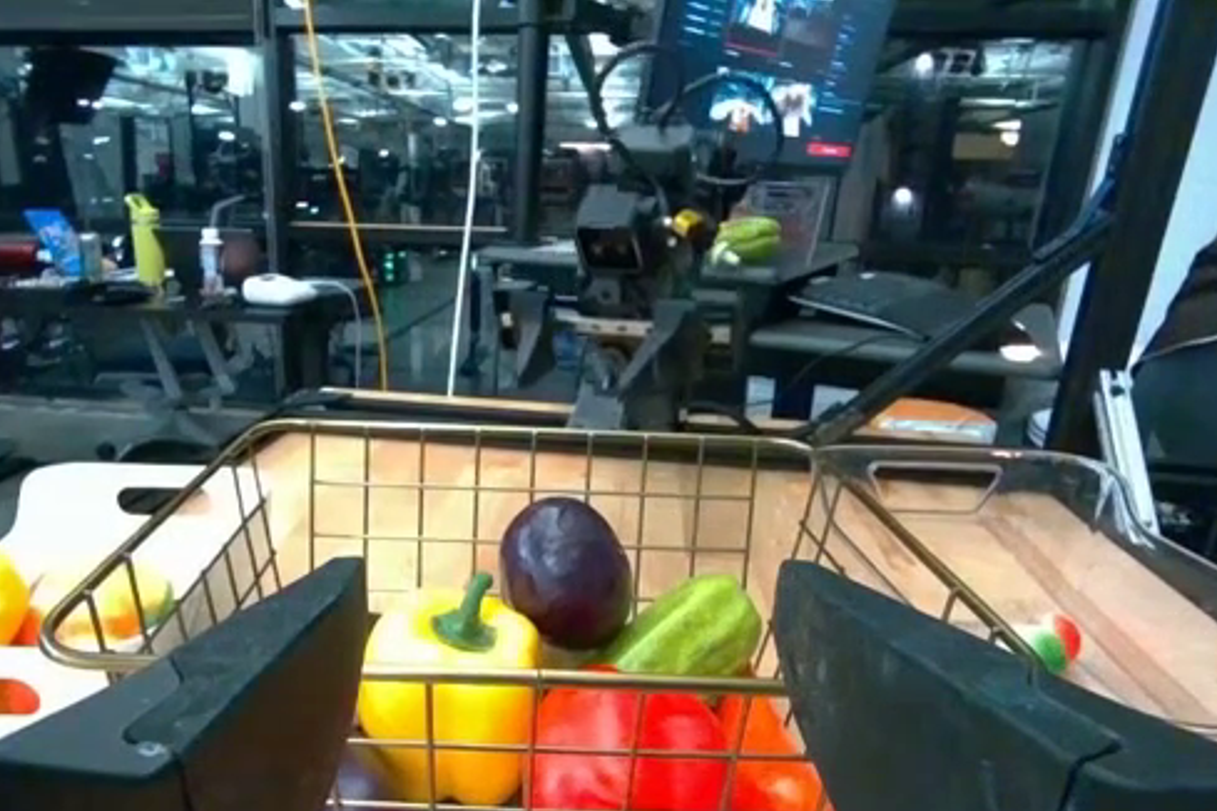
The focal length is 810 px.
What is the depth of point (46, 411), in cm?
362.3
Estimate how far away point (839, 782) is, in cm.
9.0
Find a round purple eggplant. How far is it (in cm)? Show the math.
Position in the image: (566, 568)
Edge pixels: (566, 498), (566, 648)
Span in pixels = 648 - 498 = 150 px
Real span ≈ 6.5 cm
Depth = focal length · real span / span in pixels = 810 · 6.5 / 150 = 35.1 cm
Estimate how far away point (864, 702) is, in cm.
8.4
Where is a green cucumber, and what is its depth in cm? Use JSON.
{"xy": [693, 635], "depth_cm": 35.7}
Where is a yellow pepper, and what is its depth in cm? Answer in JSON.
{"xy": [461, 633], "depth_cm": 31.3}
